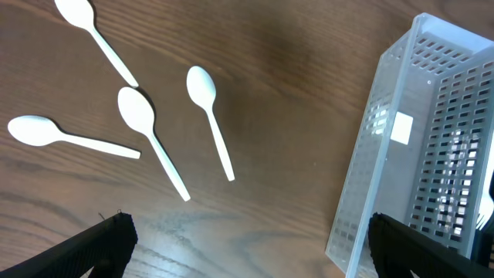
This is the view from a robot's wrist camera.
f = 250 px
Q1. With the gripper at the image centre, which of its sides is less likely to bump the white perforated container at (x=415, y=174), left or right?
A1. left

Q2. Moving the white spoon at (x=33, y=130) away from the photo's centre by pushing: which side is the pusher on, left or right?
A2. right

